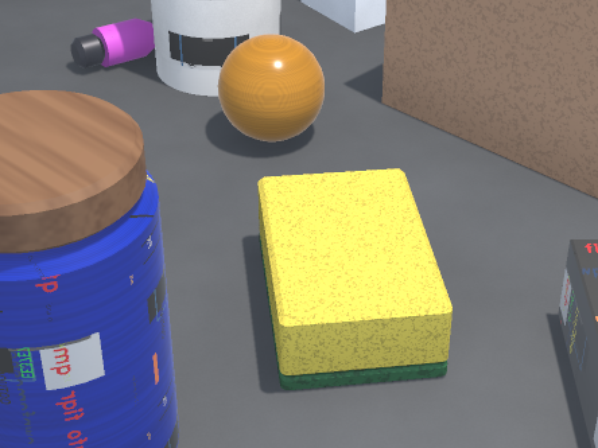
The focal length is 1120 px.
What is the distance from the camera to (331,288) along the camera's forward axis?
15.23 inches

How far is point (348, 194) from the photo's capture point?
1.426 ft

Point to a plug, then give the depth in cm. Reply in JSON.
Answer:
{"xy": [113, 43], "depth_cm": 58.0}

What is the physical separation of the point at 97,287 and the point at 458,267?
0.193 metres

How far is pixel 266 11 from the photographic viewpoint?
553 millimetres

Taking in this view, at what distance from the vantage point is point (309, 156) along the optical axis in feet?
1.700

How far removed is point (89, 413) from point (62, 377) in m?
0.017

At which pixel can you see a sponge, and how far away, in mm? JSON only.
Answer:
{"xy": [350, 280], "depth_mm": 390}

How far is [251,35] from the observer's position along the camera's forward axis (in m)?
0.553

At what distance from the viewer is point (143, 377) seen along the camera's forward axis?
325 mm

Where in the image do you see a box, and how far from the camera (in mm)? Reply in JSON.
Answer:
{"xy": [575, 30], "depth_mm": 458}

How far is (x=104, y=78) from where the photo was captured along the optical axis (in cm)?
58.2

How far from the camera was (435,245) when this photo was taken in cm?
46.1

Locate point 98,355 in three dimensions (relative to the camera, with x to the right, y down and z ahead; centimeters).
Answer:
(-5.4, 3.6, 30.7)

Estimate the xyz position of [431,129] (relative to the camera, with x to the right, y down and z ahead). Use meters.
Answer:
(0.064, -0.045, 0.538)
